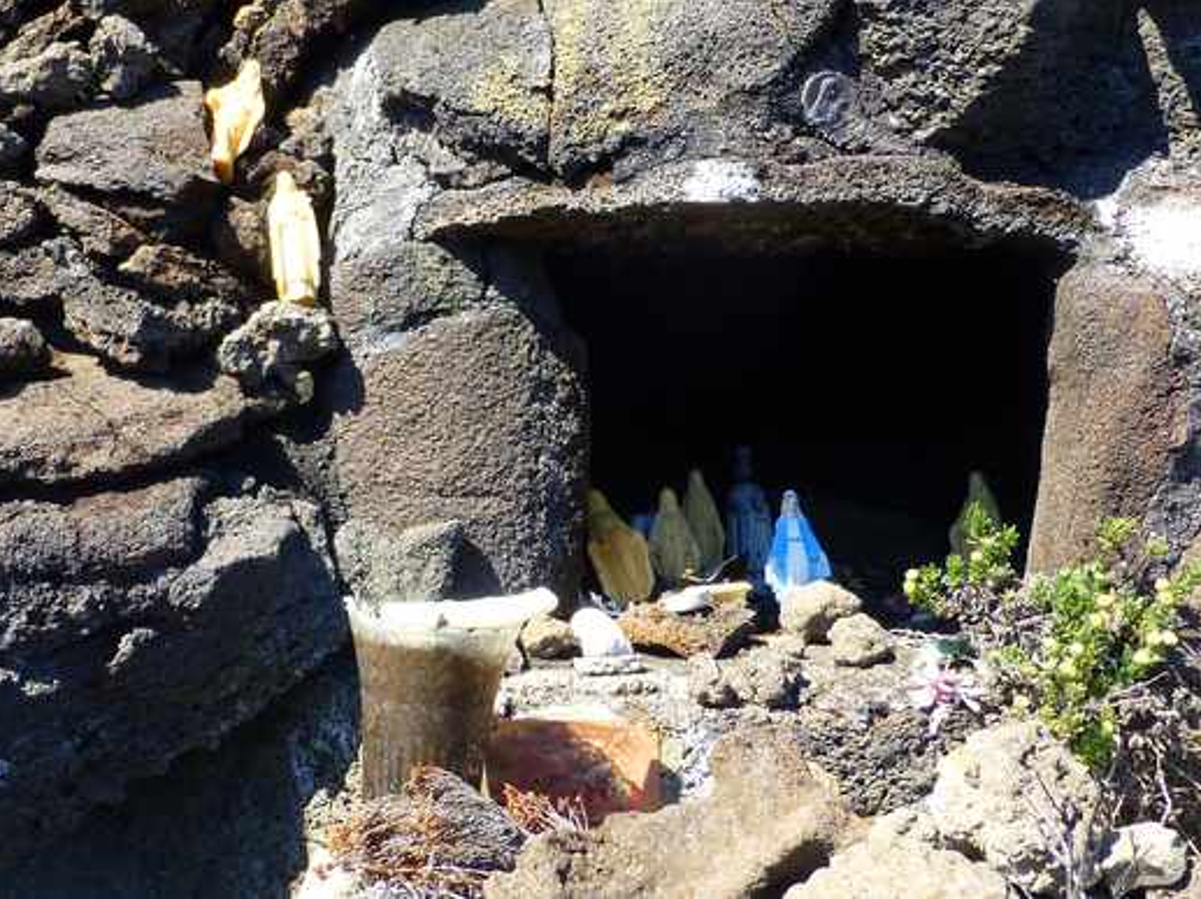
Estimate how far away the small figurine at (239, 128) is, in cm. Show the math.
Edges: (254, 59), (221, 181)
True span ≈ 34.0 cm
Span in pixels = sqrt((254 - 221)^2 + (181 - 59)^2) = 126 px
Focal length ≈ 1500 px
Distance = focal length * true span / span in pixels = 1500 * 34.0 / 126 = 404.8 cm
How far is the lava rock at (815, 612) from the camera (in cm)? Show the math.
Edges: (778, 610), (862, 610)
True span ≈ 22.1 cm
Span in pixels = 862 - 778 = 84 px
Distance = focal length * true span / span in pixels = 1500 * 22.1 / 84 = 394.6 cm
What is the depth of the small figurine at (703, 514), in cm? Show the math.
Edges: (689, 470), (718, 568)
True span ≈ 31.7 cm
Span in pixels = sqrt((718 - 689)^2 + (568 - 470)^2) = 102 px
Distance = focal length * true span / span in pixels = 1500 * 31.7 / 102 = 466.2 cm
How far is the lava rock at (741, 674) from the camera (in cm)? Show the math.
Edges: (690, 678), (807, 678)
True span ≈ 28.4 cm
Span in pixels = 807 - 690 = 117 px
Distance = focal length * true span / span in pixels = 1500 * 28.4 / 117 = 364.1 cm
